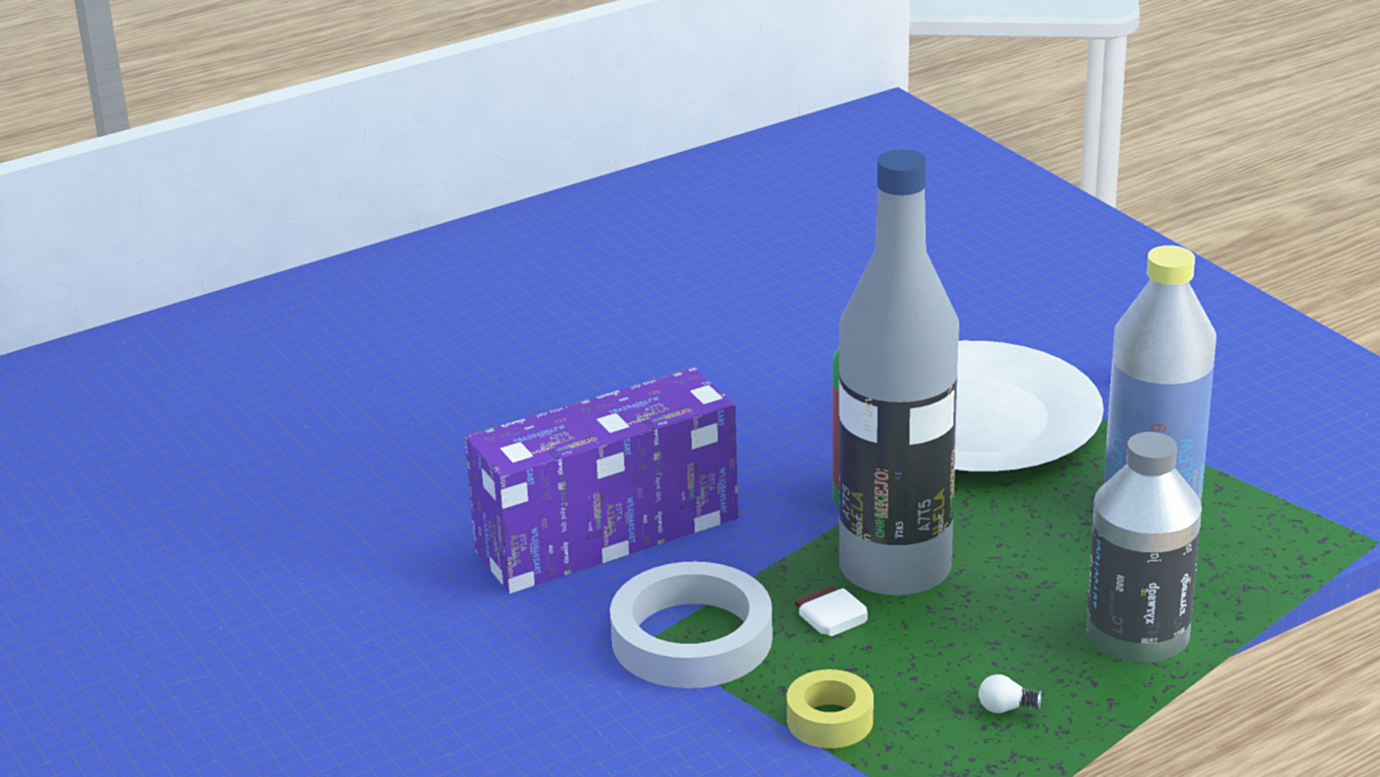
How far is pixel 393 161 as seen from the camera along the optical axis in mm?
2053

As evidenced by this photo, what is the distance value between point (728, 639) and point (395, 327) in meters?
0.525

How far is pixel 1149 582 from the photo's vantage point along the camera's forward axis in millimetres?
1518

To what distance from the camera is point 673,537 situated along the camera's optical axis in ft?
5.519

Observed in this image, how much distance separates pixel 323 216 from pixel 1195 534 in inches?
33.20

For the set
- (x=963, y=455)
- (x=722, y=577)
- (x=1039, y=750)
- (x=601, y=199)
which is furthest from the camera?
(x=601, y=199)

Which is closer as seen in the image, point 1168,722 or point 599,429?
point 599,429

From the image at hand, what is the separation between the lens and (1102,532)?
1.521 m

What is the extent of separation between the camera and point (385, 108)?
2026 mm

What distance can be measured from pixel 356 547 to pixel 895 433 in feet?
1.291

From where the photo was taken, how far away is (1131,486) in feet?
4.943

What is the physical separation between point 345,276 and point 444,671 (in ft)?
1.816

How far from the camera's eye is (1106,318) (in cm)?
192.9

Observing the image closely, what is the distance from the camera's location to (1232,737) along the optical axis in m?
2.629

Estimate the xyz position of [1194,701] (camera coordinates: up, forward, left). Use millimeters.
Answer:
(-344, 2682, -554)

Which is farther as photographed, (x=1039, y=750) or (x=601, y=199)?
(x=601, y=199)

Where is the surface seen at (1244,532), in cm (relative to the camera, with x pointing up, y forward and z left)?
(-9.9, 167.0, -37.9)
